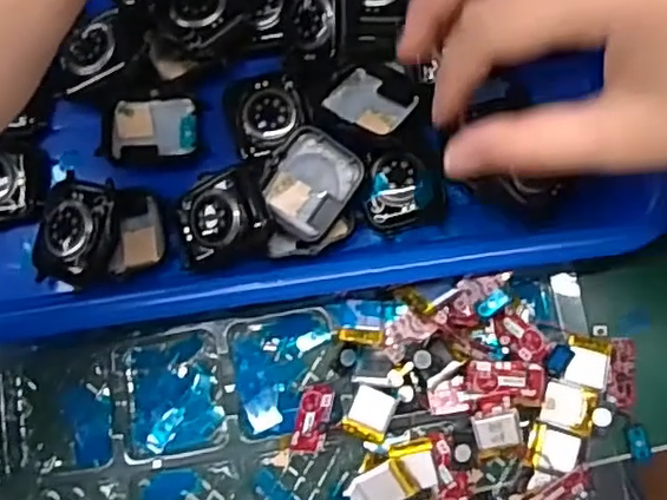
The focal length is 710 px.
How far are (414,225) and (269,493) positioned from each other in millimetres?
131

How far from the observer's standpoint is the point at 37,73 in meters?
0.177

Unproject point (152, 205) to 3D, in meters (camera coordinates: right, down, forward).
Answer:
(-0.078, -0.019, 0.308)

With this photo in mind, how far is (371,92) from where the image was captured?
31.0cm

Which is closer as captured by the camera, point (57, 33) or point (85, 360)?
point (57, 33)

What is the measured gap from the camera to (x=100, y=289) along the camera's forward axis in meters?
0.302

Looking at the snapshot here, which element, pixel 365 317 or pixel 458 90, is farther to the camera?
pixel 365 317

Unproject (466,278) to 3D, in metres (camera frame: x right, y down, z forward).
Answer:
(0.056, 0.012, 0.299)

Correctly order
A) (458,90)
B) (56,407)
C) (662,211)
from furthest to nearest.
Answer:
(56,407)
(662,211)
(458,90)

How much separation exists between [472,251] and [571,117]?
9.8 centimetres

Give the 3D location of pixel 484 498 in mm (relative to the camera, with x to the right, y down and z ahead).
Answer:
(63, 103, 295)

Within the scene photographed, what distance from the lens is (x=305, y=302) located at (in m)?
0.306

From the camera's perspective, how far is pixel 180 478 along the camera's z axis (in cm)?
30.8

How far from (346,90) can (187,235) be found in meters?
0.093

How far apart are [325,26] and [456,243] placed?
106 mm

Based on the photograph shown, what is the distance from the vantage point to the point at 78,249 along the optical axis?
0.294 m

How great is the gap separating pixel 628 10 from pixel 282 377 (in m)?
0.198

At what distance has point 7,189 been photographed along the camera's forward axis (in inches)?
12.19

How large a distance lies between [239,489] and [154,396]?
0.181ft

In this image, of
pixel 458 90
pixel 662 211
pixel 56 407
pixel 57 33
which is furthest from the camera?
pixel 56 407

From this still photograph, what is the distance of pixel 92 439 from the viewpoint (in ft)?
1.022

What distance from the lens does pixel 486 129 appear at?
233 millimetres

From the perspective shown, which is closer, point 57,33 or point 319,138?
point 57,33
